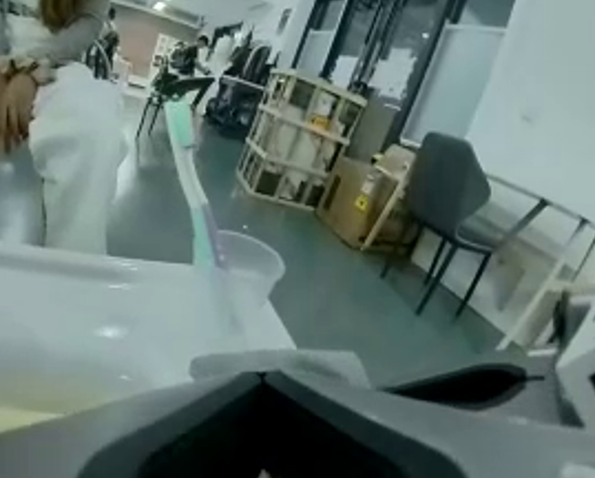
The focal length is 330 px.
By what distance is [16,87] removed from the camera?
50.3 centimetres

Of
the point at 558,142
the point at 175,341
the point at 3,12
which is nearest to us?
the point at 175,341

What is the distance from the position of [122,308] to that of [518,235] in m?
2.117

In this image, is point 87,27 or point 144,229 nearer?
point 87,27

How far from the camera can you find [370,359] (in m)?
1.207

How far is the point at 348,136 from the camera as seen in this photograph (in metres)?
2.254

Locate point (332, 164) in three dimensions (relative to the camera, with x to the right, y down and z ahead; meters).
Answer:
(0.257, -0.521, 2.332)

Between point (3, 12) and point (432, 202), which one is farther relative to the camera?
point (432, 202)

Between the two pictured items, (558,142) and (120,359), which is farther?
(558,142)

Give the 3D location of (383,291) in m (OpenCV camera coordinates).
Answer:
(0.447, 0.271, 1.734)

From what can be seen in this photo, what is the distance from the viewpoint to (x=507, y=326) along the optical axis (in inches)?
70.15

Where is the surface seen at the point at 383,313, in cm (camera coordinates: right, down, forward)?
(39.6, 34.1, 152.8)

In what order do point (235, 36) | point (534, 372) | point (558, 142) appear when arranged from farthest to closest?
point (235, 36) → point (558, 142) → point (534, 372)

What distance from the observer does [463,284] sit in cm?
203.8

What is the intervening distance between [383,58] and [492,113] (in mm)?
1642

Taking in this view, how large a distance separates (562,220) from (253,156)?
1.988m

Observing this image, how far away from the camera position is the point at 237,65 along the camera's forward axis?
4.529 meters

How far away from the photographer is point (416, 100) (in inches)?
114.29

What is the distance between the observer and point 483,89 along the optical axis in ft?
7.794

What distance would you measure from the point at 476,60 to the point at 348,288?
2.247 m

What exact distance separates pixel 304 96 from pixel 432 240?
4.160 feet

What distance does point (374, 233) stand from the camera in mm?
2047

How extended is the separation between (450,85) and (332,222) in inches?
65.60
